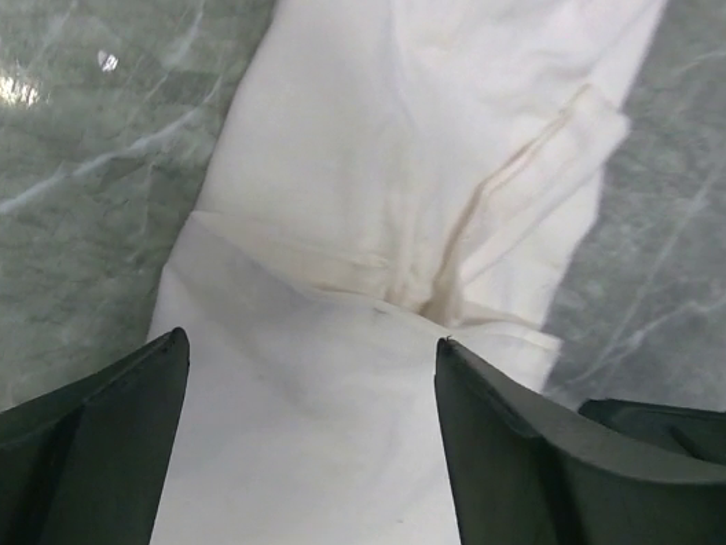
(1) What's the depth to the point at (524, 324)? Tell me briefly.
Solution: Approximately 351 millimetres.
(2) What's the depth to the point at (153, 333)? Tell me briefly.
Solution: Approximately 223 millimetres.
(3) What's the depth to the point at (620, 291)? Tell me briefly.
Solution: Approximately 403 millimetres.
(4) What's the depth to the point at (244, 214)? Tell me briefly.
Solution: Approximately 234 millimetres.
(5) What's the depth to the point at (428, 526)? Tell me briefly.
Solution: Approximately 344 millimetres.
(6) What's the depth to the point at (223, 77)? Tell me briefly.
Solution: Approximately 218 millimetres.
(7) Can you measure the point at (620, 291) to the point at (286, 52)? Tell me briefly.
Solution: Roughly 301 millimetres.
